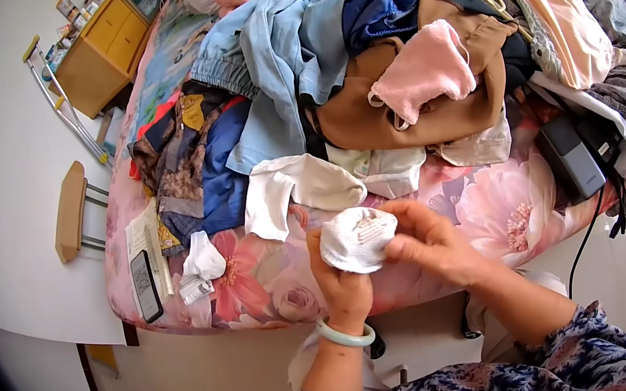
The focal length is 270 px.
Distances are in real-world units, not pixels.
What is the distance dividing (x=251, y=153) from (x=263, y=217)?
10.8 cm

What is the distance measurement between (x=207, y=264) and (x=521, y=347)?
0.493 meters

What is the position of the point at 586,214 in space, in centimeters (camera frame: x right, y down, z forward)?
(39.9, 4.7, 24.5)

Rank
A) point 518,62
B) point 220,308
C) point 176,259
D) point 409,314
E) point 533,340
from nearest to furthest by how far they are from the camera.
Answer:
1. point 533,340
2. point 518,62
3. point 220,308
4. point 176,259
5. point 409,314

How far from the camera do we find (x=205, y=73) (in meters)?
0.445

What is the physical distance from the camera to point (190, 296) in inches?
17.27

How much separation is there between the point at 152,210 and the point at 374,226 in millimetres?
568

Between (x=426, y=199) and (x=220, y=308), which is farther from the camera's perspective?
(x=220, y=308)

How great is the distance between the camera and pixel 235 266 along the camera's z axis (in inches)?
17.40

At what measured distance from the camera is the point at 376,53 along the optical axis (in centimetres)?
33.0

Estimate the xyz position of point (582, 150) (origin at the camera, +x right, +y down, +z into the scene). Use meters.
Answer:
(0.369, -0.049, 0.229)

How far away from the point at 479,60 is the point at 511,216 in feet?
0.707

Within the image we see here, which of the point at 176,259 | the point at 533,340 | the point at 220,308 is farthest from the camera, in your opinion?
the point at 176,259

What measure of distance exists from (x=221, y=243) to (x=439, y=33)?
47.5cm

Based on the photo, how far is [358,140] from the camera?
37.1 cm

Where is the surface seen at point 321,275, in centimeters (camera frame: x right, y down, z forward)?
(0.7, 9.0, 29.7)

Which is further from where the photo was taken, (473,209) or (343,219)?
(473,209)

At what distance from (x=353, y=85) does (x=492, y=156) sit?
0.747 feet

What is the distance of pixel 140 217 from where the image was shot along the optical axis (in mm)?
610

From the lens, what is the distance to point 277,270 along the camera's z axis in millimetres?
407

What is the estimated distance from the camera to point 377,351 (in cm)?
73.9

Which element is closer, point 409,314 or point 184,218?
point 184,218

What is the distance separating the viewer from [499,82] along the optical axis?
26.5cm
